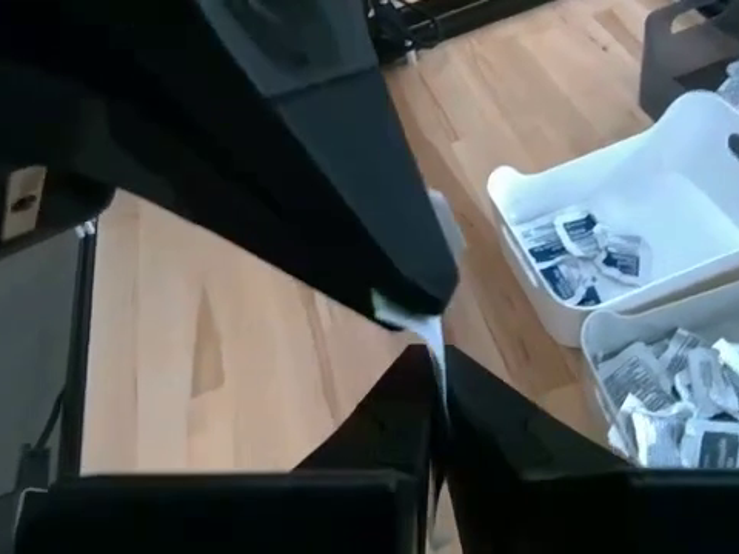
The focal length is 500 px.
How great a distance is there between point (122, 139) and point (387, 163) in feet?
0.131

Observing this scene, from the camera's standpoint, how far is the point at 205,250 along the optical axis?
20.51 inches

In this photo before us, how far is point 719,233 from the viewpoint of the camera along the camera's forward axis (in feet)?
1.277

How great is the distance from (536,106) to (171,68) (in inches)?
20.50

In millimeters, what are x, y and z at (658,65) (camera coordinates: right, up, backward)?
(260, 191, -436)

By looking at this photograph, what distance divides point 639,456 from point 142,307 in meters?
0.445

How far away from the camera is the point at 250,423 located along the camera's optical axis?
1.334 ft

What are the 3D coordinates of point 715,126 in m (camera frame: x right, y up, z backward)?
(0.269, 0.117, -0.375)

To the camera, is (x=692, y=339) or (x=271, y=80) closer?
(x=271, y=80)

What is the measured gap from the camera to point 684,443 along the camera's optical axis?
0.956 ft

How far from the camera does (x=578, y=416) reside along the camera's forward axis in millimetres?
349

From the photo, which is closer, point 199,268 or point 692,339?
point 692,339

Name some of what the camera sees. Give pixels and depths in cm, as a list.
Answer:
- grey tray (611, 342): 34.2 cm

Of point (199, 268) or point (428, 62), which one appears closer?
point (199, 268)

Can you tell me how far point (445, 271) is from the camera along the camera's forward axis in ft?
0.255

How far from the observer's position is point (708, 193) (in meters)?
0.405

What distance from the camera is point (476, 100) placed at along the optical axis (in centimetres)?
54.4

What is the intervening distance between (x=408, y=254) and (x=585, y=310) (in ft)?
0.870
